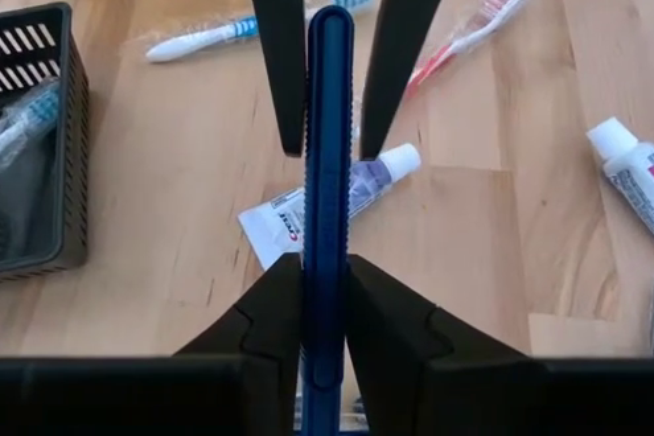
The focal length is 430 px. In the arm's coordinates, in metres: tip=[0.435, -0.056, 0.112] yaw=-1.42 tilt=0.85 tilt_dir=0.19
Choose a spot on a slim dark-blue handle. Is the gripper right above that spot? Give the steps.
Slim dark-blue handle: pixel (329, 118)
Where the gripper would land: (323, 276)
Offset right in the picture ≈ 0.002 m
Offset up in the picture ≈ 0.024 m
Picture right, in the arm's axes = (cos(yaw), sin(yaw)) = (cos(-1.42), sin(-1.42)) = (0.150, -0.989)
Picture up, in the arm's axes = (-sin(yaw), cos(yaw)) = (0.989, 0.150)
Move = offset right × picture right + offset up × picture up = 0.002 × (0.150, -0.989) + 0.024 × (0.989, 0.150) = (0.024, 0.002) m
New position = tip + move = (0.435, -0.056) + (0.024, 0.002) = (0.459, -0.054) m
Length of the move = √(0.024² + 0.002²) = 0.024 m
Lined up (within 0.02 m)? 0.024 ≥ 0.02, so no
